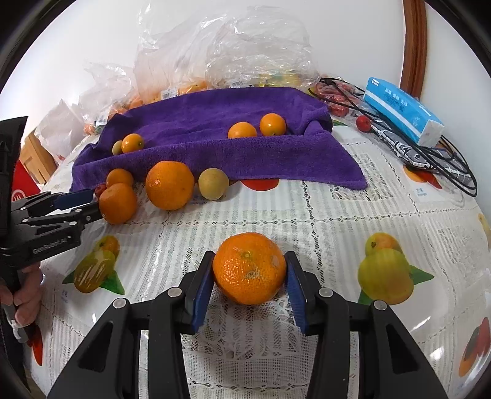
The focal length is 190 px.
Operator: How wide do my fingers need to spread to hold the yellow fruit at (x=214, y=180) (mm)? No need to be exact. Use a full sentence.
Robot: Edge to edge, the yellow fruit at (x=214, y=180) spans 26 millimeters.
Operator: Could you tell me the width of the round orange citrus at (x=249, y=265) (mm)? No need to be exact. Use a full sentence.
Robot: To grasp the round orange citrus at (x=249, y=265), the gripper must open about 40 millimeters.
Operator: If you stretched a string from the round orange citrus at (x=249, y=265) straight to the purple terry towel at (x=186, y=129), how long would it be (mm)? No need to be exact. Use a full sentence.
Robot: The segment joining the round orange citrus at (x=249, y=265) and the purple terry towel at (x=186, y=129) has a length of 233 millimeters.
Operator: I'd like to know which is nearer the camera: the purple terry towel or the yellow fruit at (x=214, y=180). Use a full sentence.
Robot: The nearer to the camera, of the purple terry towel and the yellow fruit at (x=214, y=180), is the yellow fruit.
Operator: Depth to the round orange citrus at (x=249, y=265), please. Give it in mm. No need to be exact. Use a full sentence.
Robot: The depth of the round orange citrus at (x=249, y=265) is 92 millimeters.
